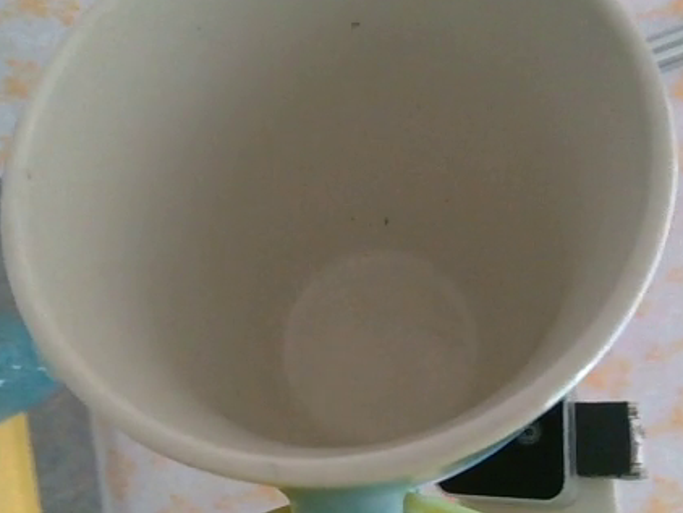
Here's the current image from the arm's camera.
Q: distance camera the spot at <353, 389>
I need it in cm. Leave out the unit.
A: 13.5
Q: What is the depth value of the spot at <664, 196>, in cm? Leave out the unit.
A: 7.1
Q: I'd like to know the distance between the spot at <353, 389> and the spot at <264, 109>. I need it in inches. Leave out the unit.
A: 2.4
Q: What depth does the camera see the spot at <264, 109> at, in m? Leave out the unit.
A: 0.119
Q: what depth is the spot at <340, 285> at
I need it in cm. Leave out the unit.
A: 14.4
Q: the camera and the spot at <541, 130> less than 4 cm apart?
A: No.
